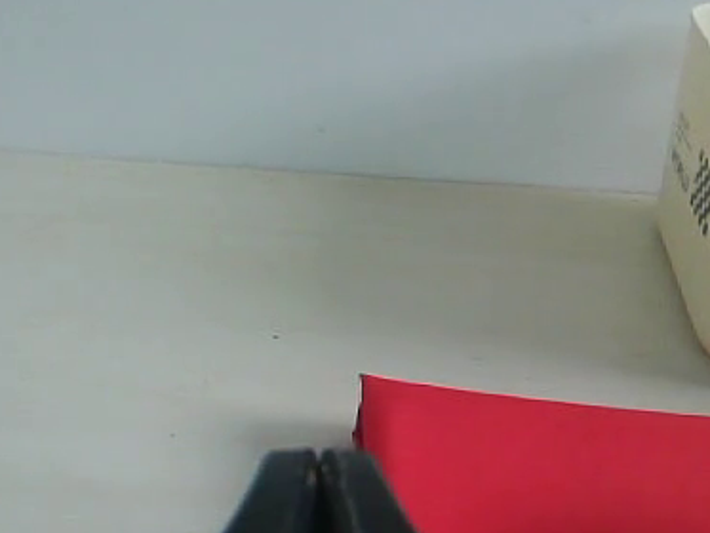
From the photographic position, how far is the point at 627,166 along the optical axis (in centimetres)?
68.8

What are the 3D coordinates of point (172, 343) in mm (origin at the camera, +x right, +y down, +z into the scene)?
(-95, 40, 485)

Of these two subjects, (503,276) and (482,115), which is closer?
(503,276)

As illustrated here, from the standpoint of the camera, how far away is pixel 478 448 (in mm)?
405

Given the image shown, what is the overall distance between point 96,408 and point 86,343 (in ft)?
0.18

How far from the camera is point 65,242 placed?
0.57m

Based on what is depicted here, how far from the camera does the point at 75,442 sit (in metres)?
0.41

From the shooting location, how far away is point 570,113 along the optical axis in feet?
2.19

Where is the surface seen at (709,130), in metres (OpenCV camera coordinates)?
(0.187, -0.072, 0.507)

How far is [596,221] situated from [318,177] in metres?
0.20

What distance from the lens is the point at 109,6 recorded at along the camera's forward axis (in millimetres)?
639

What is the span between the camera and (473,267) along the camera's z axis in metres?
0.58

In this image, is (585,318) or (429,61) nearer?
(585,318)

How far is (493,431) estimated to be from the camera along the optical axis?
41.6 centimetres

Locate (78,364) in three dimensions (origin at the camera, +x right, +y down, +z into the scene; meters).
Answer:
(-0.138, 0.049, 0.465)

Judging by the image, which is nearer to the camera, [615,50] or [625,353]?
[625,353]

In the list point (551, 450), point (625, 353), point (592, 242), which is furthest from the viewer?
point (592, 242)

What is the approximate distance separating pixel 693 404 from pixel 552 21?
28.5 cm

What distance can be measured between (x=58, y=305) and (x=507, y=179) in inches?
13.47

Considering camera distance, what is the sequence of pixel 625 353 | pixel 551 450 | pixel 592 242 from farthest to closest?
1. pixel 592 242
2. pixel 625 353
3. pixel 551 450

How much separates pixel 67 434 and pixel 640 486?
0.25m

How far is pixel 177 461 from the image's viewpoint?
0.41m

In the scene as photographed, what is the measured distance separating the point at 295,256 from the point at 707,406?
0.814 feet
